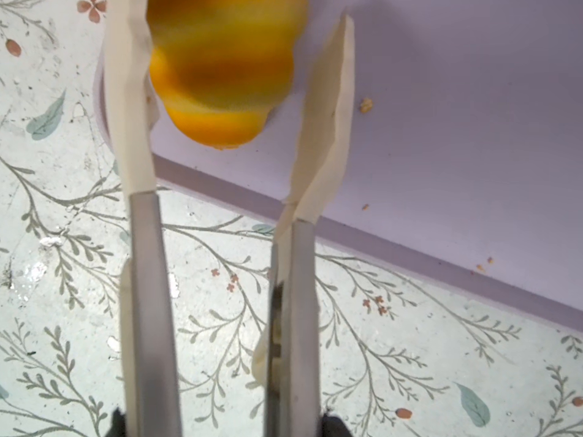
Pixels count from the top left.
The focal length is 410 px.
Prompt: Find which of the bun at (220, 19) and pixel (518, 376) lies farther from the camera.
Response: pixel (518, 376)

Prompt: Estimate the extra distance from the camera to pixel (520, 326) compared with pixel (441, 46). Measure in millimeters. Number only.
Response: 32

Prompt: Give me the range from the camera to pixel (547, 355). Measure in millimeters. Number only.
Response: 226

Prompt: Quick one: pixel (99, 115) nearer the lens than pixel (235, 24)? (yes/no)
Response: no

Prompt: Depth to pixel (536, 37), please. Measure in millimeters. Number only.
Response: 194

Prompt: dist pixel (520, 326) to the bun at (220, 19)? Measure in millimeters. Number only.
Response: 195

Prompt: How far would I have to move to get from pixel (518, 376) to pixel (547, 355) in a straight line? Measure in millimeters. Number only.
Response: 16

